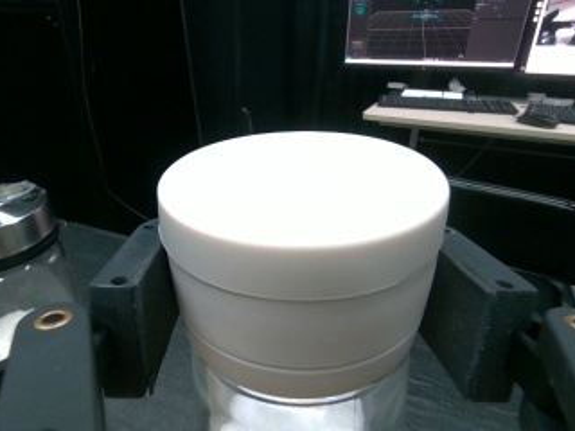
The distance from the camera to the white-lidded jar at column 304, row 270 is 6 centimetres.
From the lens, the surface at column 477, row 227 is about 72 centimetres away.
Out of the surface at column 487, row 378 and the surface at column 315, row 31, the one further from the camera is the surface at column 315, row 31.
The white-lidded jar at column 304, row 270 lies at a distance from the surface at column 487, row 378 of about 4 centimetres.
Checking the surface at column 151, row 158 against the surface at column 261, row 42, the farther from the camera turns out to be the surface at column 261, row 42.
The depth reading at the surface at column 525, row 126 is 140 centimetres.
